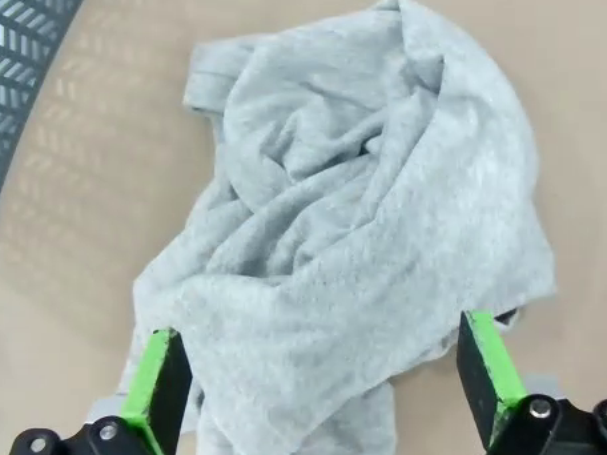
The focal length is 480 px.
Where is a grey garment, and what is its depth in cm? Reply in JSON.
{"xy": [345, 278], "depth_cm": 17.4}
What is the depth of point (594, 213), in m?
0.251
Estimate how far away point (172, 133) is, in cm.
27.1
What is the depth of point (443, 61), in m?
0.202
